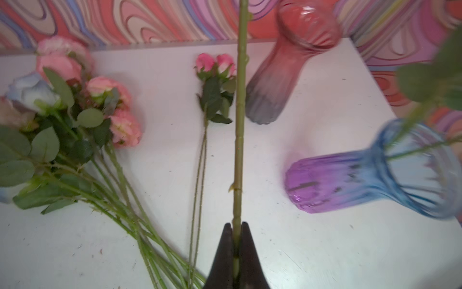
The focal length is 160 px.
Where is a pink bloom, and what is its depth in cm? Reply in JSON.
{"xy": [125, 129], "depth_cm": 29.6}
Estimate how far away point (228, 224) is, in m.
0.092
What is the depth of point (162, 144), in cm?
34.5
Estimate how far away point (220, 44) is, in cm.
47.9
